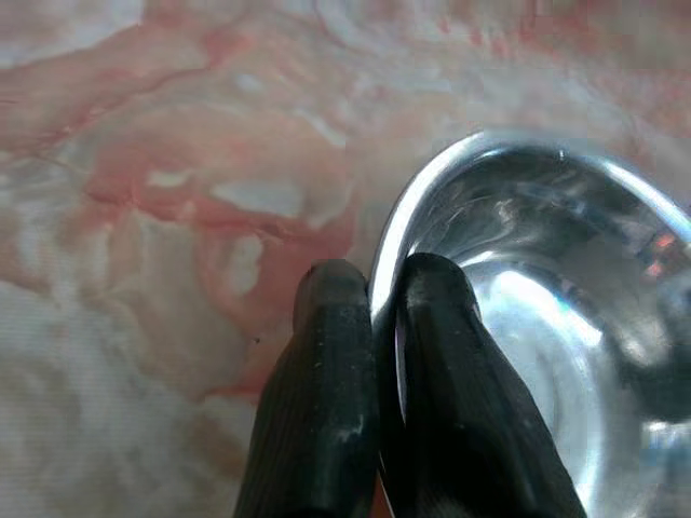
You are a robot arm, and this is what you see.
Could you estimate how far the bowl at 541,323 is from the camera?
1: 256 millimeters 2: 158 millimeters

2

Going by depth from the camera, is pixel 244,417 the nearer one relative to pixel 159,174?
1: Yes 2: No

1

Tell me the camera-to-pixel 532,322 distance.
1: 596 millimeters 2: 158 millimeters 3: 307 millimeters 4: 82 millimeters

2

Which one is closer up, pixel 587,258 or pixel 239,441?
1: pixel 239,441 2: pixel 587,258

1

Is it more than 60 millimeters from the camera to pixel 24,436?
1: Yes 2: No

1

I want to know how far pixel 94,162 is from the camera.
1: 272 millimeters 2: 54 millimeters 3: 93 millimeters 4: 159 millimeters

4

